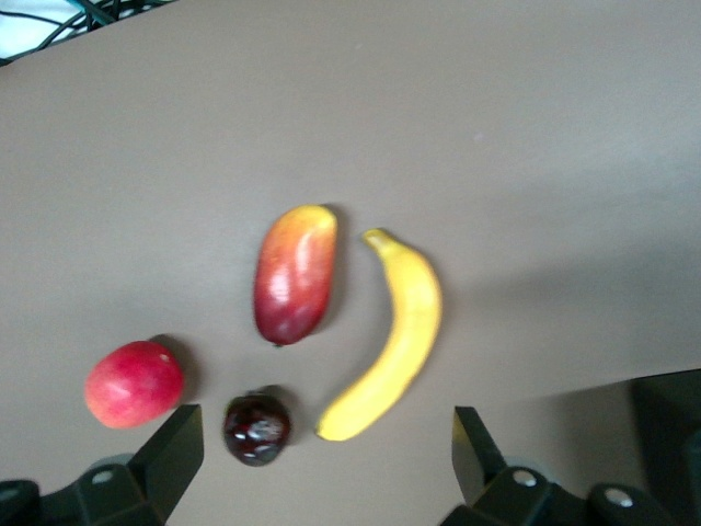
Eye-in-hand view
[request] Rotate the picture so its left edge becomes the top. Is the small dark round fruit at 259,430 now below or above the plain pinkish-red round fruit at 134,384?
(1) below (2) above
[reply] (1)
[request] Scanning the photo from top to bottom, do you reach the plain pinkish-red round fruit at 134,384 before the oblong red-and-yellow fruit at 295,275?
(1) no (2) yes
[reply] (1)
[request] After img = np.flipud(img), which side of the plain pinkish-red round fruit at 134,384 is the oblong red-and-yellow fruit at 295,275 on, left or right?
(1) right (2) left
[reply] (1)
